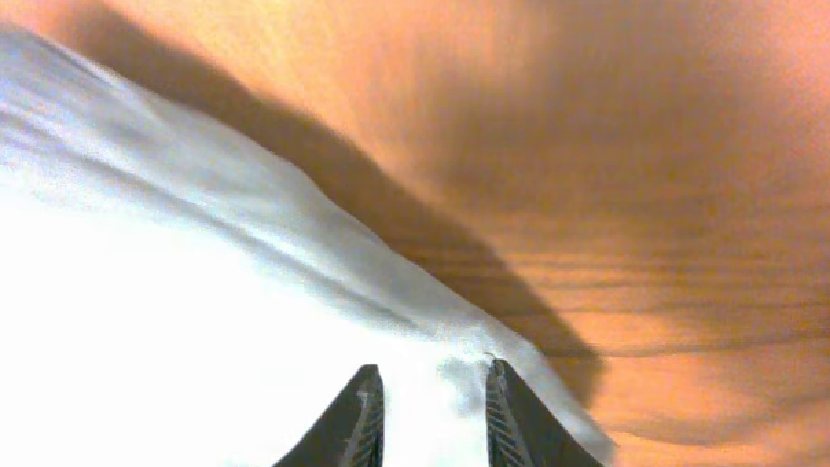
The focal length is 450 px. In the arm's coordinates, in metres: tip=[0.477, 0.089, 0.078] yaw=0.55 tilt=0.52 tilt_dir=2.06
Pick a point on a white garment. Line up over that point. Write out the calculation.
White garment: at (202, 294)
Going straight down, the gripper lands at: (425, 339)
Offset right in the picture ≈ -0.093 m
Offset up in the picture ≈ 0.018 m
Picture right, in the arm's axes = (cos(yaw), sin(yaw)) = (cos(0.55), sin(0.55)) = (0.853, 0.523)
Picture up, in the arm's axes = (-sin(yaw), cos(yaw)) = (-0.523, 0.853)
Move = offset right × picture right + offset up × picture up = -0.093 × (0.853, 0.523) + 0.018 × (-0.523, 0.853) = (-0.089, -0.033) m
Target = tip + move = (0.477, 0.089) + (-0.089, -0.033) = (0.388, 0.056) m
Length of the move = √((-0.089)² + (-0.033)²) = 0.095 m
Lined up already (within 0.02 m)? 0.095 ≥ 0.02, so no
